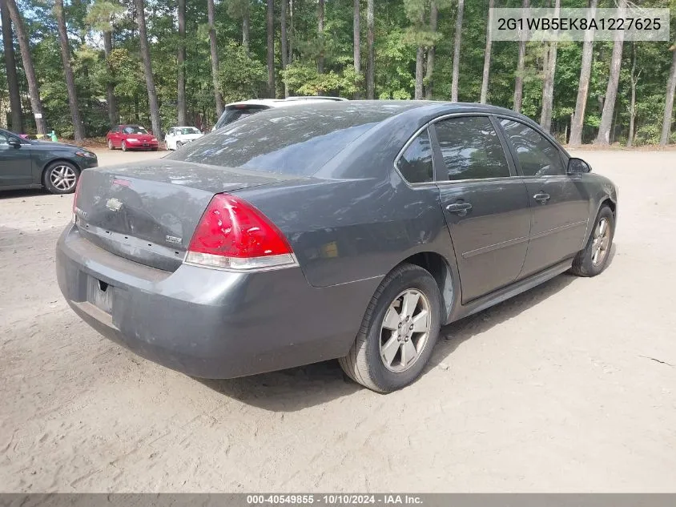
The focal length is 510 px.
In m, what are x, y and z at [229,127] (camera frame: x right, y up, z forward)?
(-0.81, 0.94, 3.80)

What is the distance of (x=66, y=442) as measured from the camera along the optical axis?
8.06 feet

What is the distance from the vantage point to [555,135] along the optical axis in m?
42.8

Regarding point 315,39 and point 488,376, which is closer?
point 488,376

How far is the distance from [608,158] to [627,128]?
27.3m

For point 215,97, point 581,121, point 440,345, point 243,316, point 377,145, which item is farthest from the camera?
point 215,97

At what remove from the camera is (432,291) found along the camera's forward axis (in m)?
3.08

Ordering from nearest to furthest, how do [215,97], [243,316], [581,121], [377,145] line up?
[243,316], [377,145], [581,121], [215,97]

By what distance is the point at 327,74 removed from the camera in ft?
114

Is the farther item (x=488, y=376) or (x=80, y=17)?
(x=80, y=17)

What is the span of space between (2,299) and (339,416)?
3.38 m

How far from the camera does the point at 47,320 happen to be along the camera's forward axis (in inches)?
155

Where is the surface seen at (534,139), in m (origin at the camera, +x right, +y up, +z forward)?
(1.65, 0.95, 4.25)

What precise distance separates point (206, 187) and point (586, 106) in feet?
154

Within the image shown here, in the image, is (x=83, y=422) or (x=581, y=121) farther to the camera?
(x=581, y=121)

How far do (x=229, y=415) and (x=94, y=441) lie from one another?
2.14 feet

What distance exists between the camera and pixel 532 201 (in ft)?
12.7

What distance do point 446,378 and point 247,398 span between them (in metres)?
1.23

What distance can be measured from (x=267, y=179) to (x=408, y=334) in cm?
123

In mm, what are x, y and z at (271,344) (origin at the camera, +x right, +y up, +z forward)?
(-311, -425, 2360)

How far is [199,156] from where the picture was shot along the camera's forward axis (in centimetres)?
331

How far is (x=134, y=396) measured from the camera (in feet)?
9.36

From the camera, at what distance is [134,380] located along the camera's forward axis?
119 inches
